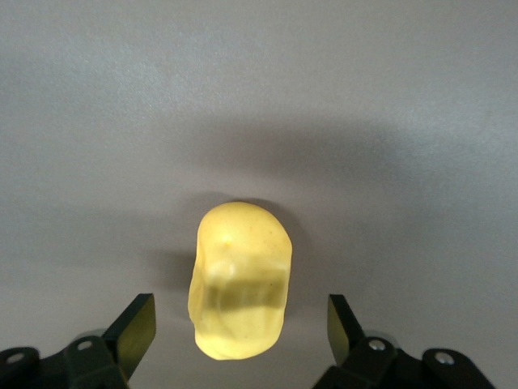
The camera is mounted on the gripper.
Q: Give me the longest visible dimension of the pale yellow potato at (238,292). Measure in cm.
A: It measures roughly 7.9 centimetres.
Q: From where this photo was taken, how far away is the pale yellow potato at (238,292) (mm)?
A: Estimated at 148 millimetres.
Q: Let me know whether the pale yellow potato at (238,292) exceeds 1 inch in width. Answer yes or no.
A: yes
